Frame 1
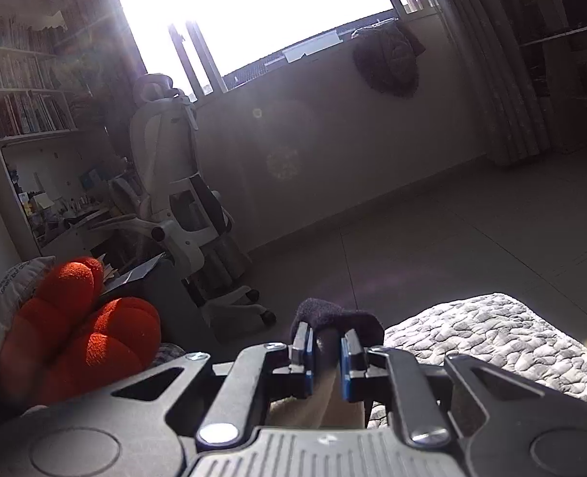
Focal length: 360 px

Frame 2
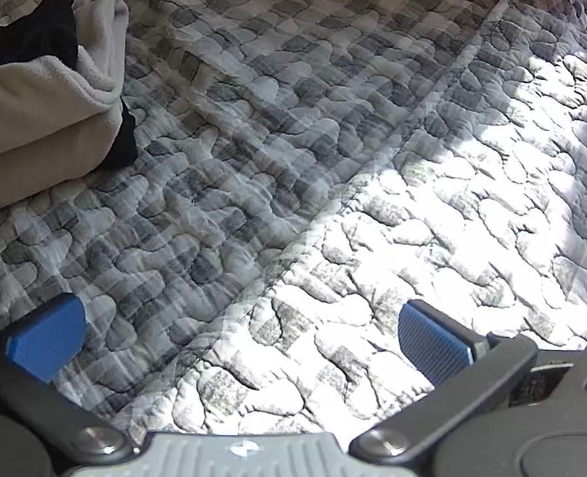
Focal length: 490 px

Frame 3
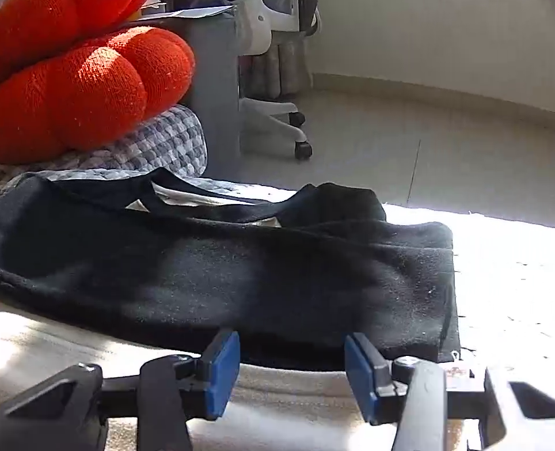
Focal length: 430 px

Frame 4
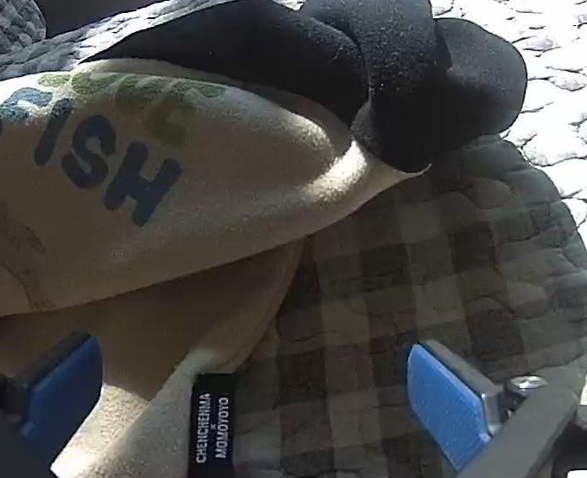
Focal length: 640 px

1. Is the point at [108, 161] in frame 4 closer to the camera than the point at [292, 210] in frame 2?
Yes
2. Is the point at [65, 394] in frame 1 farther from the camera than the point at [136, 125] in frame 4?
Yes
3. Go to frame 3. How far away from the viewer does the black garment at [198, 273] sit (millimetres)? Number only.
270
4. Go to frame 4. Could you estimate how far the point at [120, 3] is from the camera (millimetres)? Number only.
1262
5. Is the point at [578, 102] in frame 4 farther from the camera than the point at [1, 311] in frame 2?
Yes
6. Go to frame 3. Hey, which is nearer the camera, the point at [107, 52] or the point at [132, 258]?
point at [132, 258]
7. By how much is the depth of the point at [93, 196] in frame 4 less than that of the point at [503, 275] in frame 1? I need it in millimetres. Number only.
860
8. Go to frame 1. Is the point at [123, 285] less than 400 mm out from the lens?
No
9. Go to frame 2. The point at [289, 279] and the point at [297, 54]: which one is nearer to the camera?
point at [289, 279]
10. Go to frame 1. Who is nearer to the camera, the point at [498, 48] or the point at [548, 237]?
point at [548, 237]
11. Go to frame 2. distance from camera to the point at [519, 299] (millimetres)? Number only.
207
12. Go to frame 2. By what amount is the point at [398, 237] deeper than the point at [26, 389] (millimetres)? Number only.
152
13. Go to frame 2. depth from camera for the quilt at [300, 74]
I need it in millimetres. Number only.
279
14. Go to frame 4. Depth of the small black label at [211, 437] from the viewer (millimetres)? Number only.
193
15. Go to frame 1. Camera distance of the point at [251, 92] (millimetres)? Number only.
2083
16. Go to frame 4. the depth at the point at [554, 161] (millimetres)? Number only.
226
